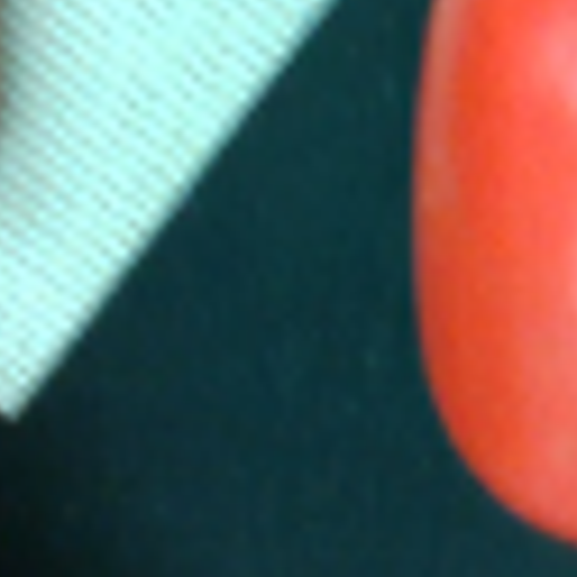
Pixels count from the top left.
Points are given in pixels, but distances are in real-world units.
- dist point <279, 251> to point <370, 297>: 1.4 cm
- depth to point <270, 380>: 16.6 cm
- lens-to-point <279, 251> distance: 15.9 cm
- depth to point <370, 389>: 16.5 cm
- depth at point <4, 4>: 14.9 cm
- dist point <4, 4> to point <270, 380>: 5.4 cm
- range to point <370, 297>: 16.0 cm
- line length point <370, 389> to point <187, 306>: 2.8 cm
